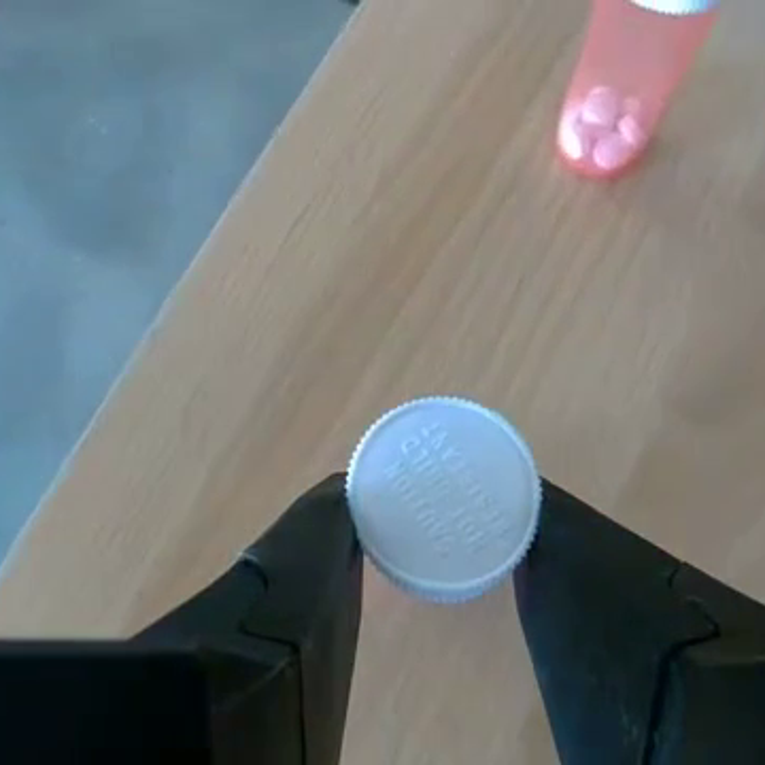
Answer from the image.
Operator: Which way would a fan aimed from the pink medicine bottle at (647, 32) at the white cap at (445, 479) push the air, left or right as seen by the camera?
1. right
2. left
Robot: 2.
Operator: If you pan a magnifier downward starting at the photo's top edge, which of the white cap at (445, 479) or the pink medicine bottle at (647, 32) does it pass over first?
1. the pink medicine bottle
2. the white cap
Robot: 1.
